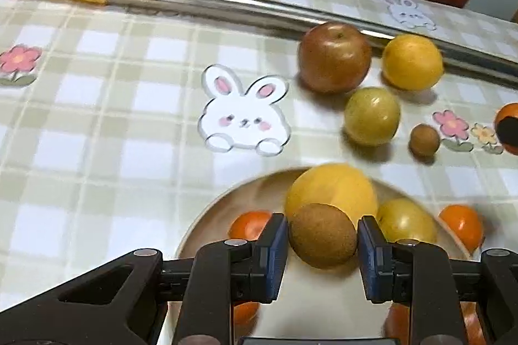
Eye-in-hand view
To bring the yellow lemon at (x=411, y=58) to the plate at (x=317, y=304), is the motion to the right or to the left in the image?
Left
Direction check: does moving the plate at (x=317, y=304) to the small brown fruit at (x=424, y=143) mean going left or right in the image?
Right
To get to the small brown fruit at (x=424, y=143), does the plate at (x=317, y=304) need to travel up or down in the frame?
Up
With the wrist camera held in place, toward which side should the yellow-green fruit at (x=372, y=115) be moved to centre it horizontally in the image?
Left
